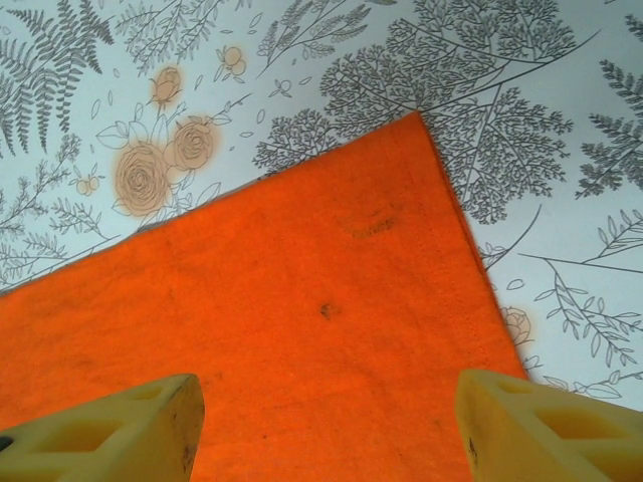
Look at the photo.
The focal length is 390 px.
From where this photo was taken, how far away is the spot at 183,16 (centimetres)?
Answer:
approximately 21.8 cm
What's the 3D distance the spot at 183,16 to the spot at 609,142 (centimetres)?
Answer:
approximately 22.1 cm
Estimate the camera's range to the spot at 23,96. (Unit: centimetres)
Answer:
approximately 26.2 cm
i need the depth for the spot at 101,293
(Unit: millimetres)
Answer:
approximately 244 mm
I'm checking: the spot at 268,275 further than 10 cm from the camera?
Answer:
yes
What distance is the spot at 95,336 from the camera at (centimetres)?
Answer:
approximately 24.7 cm
